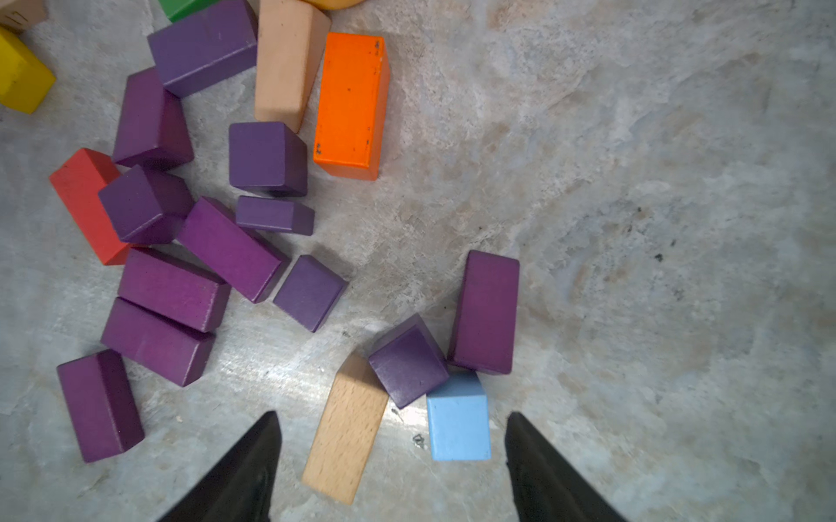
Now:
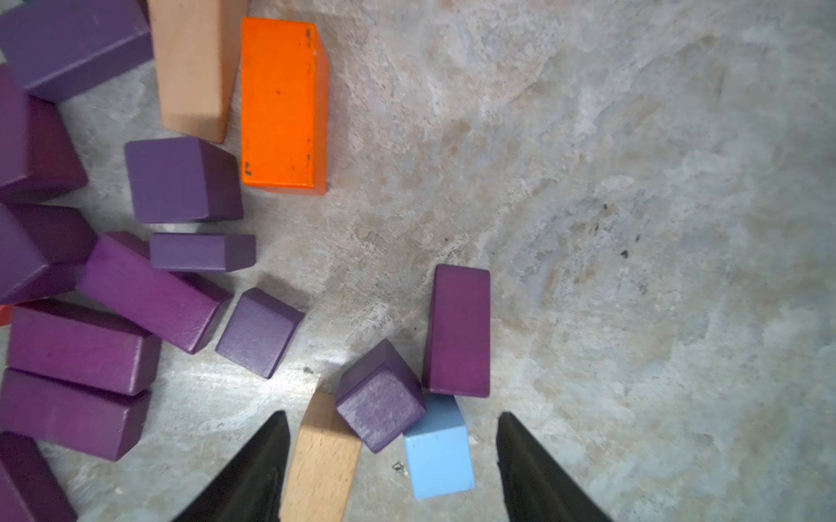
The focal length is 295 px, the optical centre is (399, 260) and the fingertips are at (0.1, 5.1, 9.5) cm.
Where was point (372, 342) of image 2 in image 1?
[405, 315]
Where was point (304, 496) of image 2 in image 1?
[333, 439]
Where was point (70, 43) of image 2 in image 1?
[200, 53]
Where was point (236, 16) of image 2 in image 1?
[322, 32]
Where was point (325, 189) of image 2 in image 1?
[376, 175]
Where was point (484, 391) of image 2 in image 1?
[506, 368]
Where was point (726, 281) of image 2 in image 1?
[774, 296]
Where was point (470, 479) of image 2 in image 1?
[487, 452]
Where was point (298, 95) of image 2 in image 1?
[364, 92]
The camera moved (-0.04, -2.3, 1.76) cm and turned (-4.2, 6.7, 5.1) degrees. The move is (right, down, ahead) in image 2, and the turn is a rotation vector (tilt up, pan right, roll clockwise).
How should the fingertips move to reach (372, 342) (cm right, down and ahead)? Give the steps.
Match in image 1: (405, 315)
Lens distortion: small
Corrected for the turn = (405, 315) rotated by (4.2, -6.7, -5.1) degrees = (374, 294)
Disparity in y = 294 − 342 = -48 px
Pixels from centre = 294 − 260 = 34 px
Depth = (focal length × move down − pixels from centre × move ahead) / disparity = (295 × (-2.3) − 34 × 1.76) / (-48) = (-678.5 − 59.84) / (-48) = -738.34 / (-48) = 15.4 cm
Right of the camera ≈ -1.4 cm
Down from the camera ≈ 4.0 cm
From the fingertips = (right, down, depth) − fingertips = (-1.4, 4.0, 15.4) − (0.1, 5.1, 9.5) = (-1.5, -1.1, 5.9) cm
If I closed now, would that point be between the fingertips? no
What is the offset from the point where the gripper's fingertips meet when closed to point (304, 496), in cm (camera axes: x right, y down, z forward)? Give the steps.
Match in image 1: (333, 439)
Lens distortion: small
Corrected for the turn = (333, 439) rotated by (4.2, -6.7, -5.1) degrees = (315, 422)
Disparity in y = 422 − 496 = -74 px
Pixels from centre = 422 − 260 = 162 px
Depth = (focal length × move down − pixels from centre × move ahead) / disparity = (295 × (-2.3) − 162 × 1.76) / (-74) = (-678.5 − 285.12) / (-74) = -963.62 / (-74) = 13.0 cm
Right of the camera ≈ -4.2 cm
Down from the camera ≈ 9.8 cm
From the fingertips = (right, down, depth) − fingertips = (-4.2, 9.8, 13.0) − (0.1, 5.1, 9.5) = (-4.3, 4.7, 3.5) cm
If I closed now, would that point be between the fingertips? no
